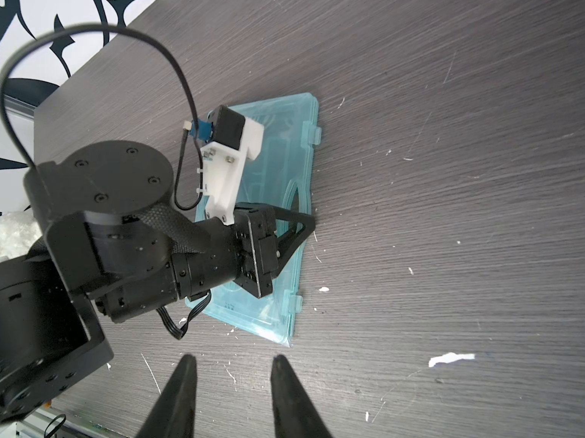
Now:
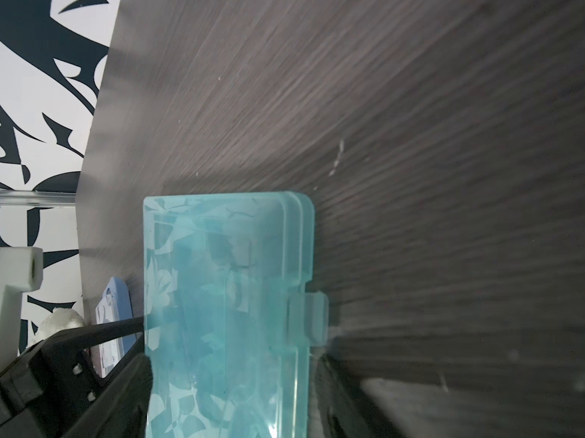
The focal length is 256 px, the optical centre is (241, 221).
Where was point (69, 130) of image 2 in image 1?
[71, 41]
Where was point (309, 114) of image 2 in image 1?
[341, 88]
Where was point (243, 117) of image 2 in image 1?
[307, 83]
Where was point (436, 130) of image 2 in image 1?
[378, 101]
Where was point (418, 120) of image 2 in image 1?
[374, 98]
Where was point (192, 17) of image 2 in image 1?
[279, 25]
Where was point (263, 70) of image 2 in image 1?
[322, 67]
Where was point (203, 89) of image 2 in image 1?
[281, 63]
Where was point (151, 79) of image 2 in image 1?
[226, 41]
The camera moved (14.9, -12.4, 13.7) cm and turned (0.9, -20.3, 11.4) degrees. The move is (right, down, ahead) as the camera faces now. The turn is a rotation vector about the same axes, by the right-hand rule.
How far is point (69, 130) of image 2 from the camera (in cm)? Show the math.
Same point in image 1: (71, 41)
Lens distortion: small, but non-square pixels can throw off triangulation
Depth by eye ≈ 55.4 cm
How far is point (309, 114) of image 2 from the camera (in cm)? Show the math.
Same point in image 1: (341, 88)
Lens distortion: small, but non-square pixels can throw off triangulation
Depth by eye ≈ 9.8 cm
